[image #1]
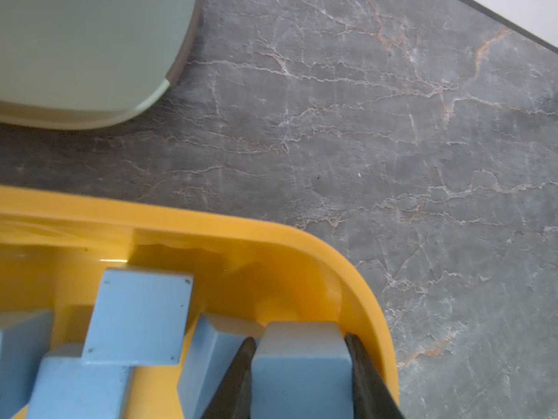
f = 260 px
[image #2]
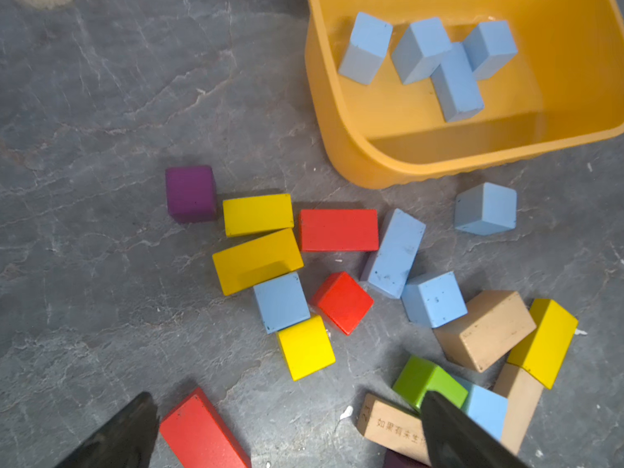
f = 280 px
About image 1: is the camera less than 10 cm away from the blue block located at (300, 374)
yes
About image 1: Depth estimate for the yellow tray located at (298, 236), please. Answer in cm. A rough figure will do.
The yellow tray located at (298, 236) sits about 8 cm away.
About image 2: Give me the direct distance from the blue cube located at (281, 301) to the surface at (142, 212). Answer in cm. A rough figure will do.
About 12 cm, straight-line.
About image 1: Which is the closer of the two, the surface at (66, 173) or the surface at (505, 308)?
The closer one is the surface at (66, 173).
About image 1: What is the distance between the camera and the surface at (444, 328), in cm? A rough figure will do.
Close to 17 cm.
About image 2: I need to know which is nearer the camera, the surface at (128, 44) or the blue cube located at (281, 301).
It looks like the blue cube located at (281, 301) is nearer.
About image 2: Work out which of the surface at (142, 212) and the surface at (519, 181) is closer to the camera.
The nearer one is the surface at (142, 212).
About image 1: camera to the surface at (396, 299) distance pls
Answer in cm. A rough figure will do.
Looks like 16 cm.
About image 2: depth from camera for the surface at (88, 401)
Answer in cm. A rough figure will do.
I'd say 17 cm.
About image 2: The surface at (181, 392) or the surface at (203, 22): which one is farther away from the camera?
the surface at (203, 22)
